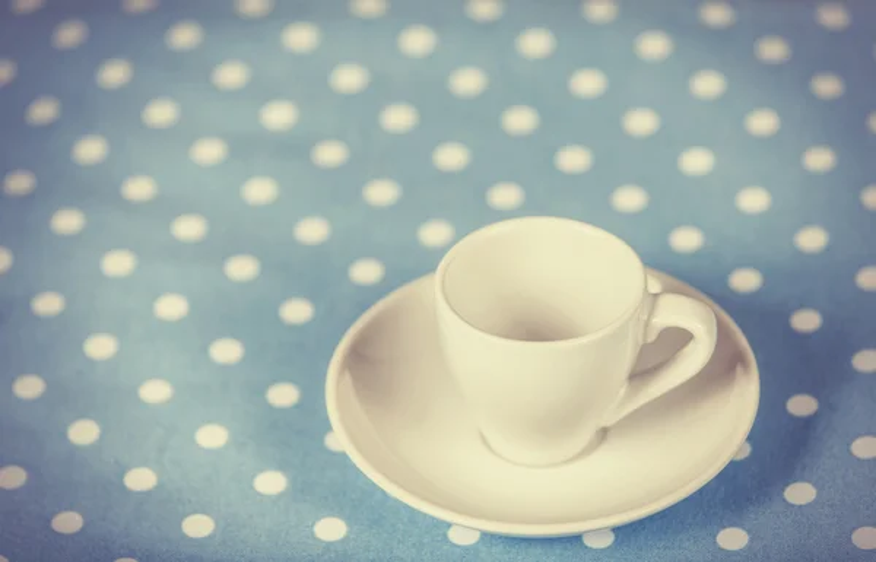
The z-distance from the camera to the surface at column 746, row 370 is 49.8 cm.
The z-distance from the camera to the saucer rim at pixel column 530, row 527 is 45.7 cm.
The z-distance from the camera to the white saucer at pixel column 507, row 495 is 48.3 cm.
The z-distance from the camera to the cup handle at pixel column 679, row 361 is 48.3 cm.
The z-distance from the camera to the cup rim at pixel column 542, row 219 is 50.0 cm.
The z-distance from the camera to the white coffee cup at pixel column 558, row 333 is 51.7 cm.
